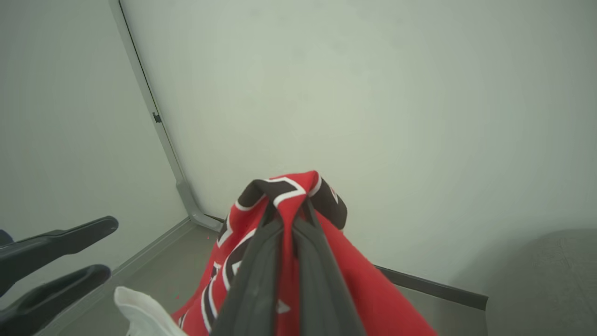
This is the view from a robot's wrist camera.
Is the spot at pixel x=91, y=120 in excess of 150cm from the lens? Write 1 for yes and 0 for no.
0
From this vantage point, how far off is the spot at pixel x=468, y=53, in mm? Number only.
340
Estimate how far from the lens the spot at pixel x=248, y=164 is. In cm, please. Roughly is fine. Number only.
72
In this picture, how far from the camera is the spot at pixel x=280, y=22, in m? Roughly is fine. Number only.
0.45
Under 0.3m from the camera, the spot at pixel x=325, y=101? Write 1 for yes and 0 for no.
0
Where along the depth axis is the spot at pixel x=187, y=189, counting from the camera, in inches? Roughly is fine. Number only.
36
